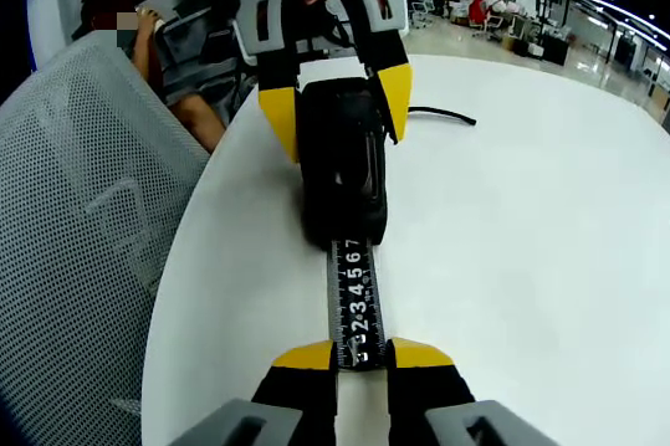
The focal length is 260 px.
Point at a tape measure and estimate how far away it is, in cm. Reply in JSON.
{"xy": [356, 317], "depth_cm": 12.5}
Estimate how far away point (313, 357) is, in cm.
8.6
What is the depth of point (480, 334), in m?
0.125
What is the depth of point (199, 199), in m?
0.200
